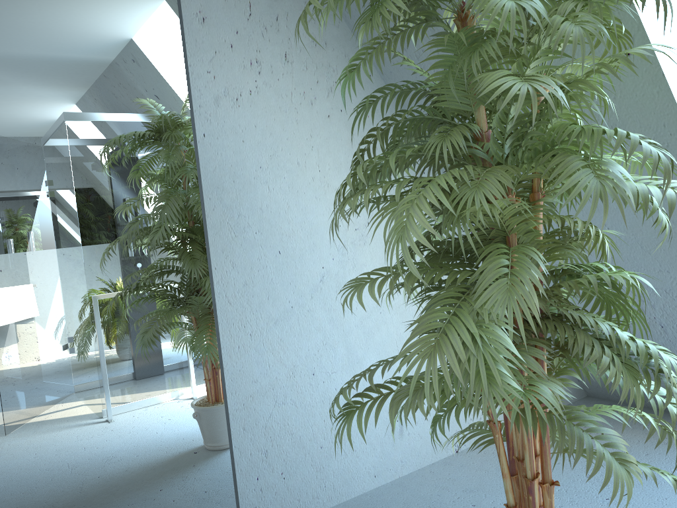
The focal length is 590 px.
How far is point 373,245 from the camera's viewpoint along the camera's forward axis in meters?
2.59

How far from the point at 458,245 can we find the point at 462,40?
1.80ft

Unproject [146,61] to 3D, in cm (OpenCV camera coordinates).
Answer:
(-67, -68, 205)

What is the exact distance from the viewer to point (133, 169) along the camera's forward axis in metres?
2.02

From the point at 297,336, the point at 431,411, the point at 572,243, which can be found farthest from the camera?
the point at 431,411

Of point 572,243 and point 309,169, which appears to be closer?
point 572,243

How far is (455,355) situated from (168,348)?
1254 millimetres

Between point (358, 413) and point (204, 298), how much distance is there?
938 millimetres

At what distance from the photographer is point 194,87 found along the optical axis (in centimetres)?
213

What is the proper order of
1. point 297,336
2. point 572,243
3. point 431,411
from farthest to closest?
point 431,411 → point 297,336 → point 572,243

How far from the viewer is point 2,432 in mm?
1786

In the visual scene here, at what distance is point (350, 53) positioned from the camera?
2.54m

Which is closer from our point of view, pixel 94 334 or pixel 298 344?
pixel 94 334

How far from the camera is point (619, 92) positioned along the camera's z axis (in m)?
1.97

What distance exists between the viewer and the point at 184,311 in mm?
2114

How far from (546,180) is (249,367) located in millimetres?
1292

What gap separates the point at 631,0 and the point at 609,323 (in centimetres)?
70

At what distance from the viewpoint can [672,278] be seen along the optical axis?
2411 millimetres

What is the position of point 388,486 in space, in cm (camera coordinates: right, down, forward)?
(22, 102, 257)

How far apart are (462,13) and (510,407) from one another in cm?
102

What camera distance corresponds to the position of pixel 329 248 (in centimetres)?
245

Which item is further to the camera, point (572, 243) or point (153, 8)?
point (153, 8)

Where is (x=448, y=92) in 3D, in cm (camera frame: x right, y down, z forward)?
(27, -40, 144)
